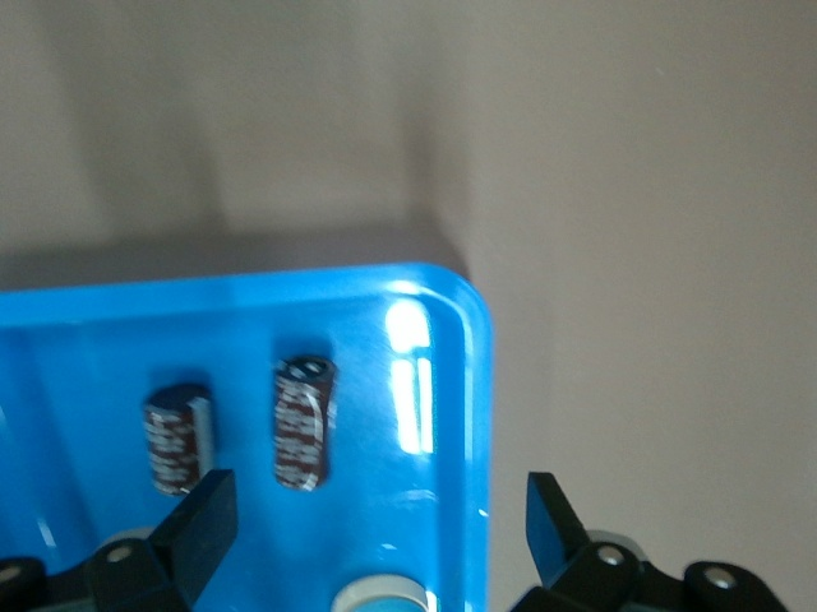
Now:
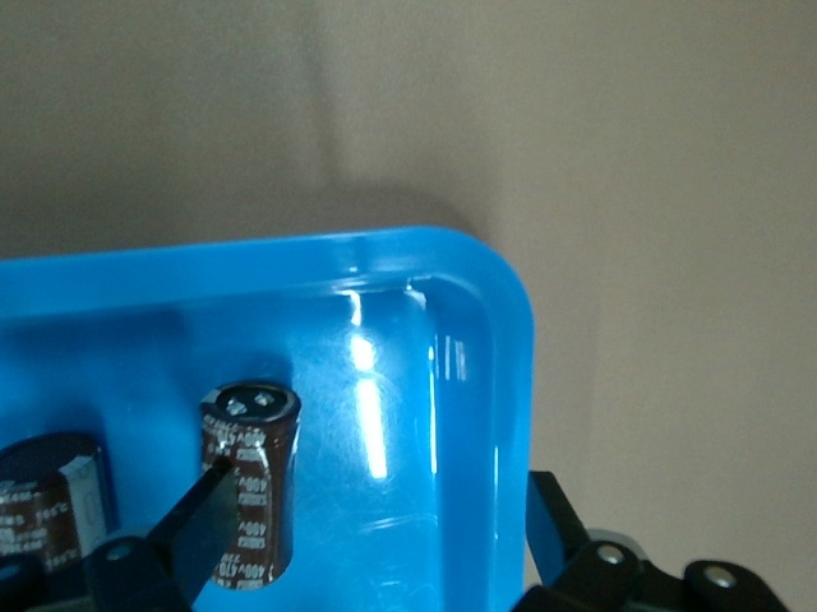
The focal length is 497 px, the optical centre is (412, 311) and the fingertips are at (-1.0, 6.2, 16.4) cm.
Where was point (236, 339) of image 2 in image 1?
[296, 328]
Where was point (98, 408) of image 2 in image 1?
[208, 370]
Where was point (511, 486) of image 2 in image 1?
[481, 465]
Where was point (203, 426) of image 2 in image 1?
[276, 383]
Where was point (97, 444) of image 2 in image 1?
[207, 391]
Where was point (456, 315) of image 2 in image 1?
[444, 320]
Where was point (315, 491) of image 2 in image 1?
[347, 434]
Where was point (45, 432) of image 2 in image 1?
[176, 382]
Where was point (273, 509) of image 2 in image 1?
[321, 439]
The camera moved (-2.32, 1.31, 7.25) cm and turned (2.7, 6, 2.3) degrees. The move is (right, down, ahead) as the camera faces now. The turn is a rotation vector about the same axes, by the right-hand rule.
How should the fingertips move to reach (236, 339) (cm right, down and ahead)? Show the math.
Match in image 1: (296, 328)
Lens distortion: small
Corrected for the turn = (296, 328) rotated by (-2.7, -6, -2.3) degrees = (240, 358)
Disparity in y = 358 - 339 = 19 px
Pixels from centre = 358 - 311 = 47 px
Depth = (focal length · move down - pixels from centre · move ahead) / disparity = (497 · 1.31 - 47 · 7.25) / 19 = (651.07 - 340.75) / 19 = 310.32 / 19 = 16.3 cm
Right of the camera = (x - centre x) · depth / focal length = (236 - 412) · 16.3 / 497 = -5.8 cm
Down from the camera = (y - centre y) · depth / focal length = (339 - 311) · 16.3 / 497 = 0.9 cm
Offset = (right, down, depth) - fingertips = (-5.8, 0.9, 16.3) - (-1.0, 6.2, 16.4) = (-4.8, -5.3, -0.1) cm
Between the fingers? no
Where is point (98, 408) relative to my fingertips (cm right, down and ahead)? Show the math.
Match in image 1: (208, 370)
Lens distortion: small
Corrected for the turn = (208, 370) rotated by (-2.7, -6, -2.3) degrees = (146, 407)
Disparity in x = 146 - 98 = 48 px
Pixels from centre = 146 - 412 = -266 px
Depth = (focal length · move right - pixels from centre · move ahead) / disparity = (497 · (-2.32) - (-266) · 7.25) / 48 = (-1153.04 - (-1928.5)) / 48 = 775.46 / 48 = 16.2 cm
Right of the camera ≈ -10.4 cm
Down from the camera ≈ 3.2 cm
Offset = (right, down, depth) - fingertips = (-10.4, 3.2, 16.2) - (-1.0, 6.2, 16.4) = (-9.4, -3.0, -0.2) cm
Between the fingers? no
